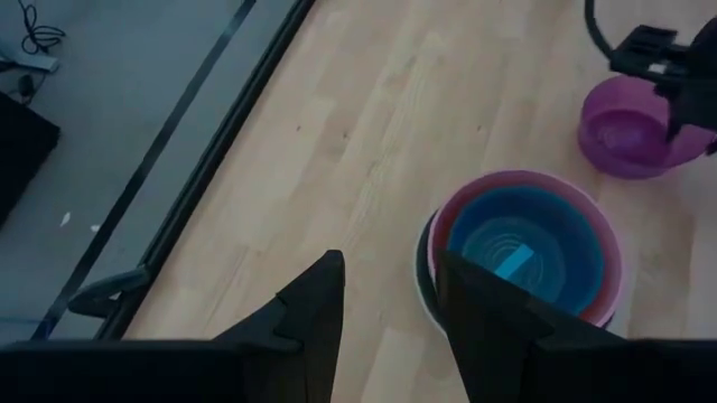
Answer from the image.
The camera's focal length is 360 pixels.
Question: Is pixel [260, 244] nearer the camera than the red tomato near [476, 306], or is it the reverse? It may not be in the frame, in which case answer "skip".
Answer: skip

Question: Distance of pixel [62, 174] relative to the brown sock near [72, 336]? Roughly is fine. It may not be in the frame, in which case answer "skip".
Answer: skip

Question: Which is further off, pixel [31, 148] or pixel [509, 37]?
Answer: pixel [31, 148]

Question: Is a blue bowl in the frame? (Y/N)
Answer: Y

